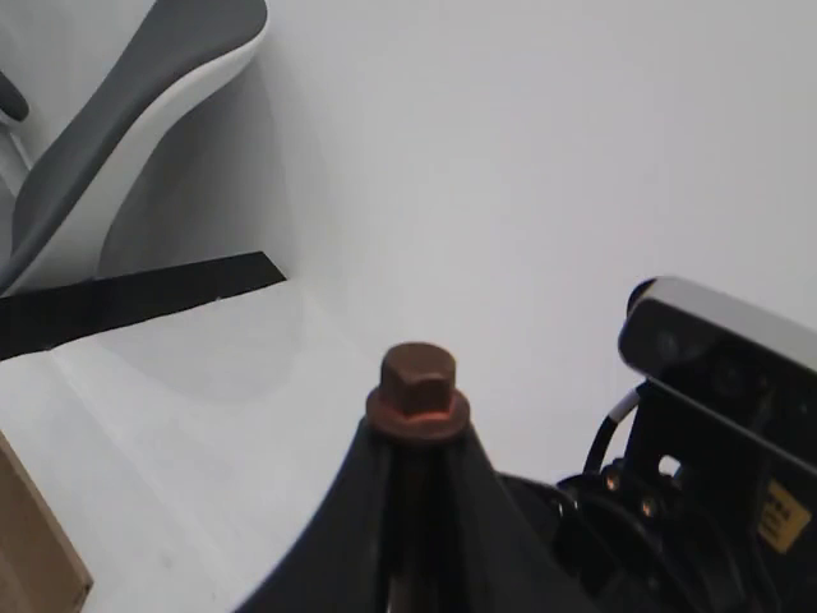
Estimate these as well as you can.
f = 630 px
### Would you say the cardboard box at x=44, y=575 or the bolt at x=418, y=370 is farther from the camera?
the cardboard box

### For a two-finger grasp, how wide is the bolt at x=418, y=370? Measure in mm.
12 mm

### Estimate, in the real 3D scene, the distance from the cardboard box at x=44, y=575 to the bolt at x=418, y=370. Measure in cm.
31 cm

